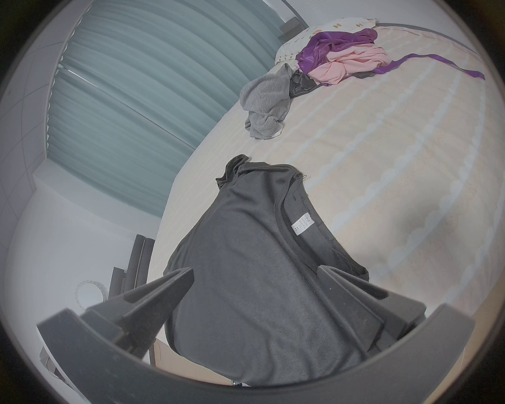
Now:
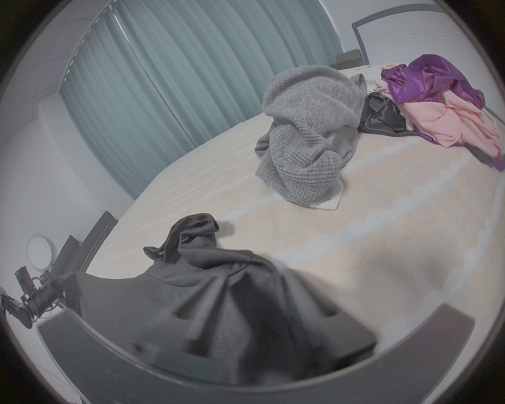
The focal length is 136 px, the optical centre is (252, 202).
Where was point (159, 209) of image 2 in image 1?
[201, 184]
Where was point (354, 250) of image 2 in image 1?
[285, 140]
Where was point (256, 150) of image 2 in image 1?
[246, 128]
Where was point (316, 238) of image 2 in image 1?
[275, 143]
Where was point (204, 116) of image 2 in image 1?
[192, 120]
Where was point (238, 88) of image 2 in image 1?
[210, 87]
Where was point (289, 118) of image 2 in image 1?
[253, 111]
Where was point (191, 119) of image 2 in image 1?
[182, 127]
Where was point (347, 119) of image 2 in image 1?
[278, 98]
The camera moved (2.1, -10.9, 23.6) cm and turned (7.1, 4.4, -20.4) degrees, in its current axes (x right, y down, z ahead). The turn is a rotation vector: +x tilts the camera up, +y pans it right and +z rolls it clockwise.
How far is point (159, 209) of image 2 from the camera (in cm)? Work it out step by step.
In image 1: (201, 184)
Lens distortion: too large to triangulate
Depth by eye: about 33.4 cm
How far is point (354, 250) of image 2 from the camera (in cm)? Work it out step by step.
In image 1: (285, 140)
Lens distortion: too large to triangulate
Depth by eye: about 8.1 cm
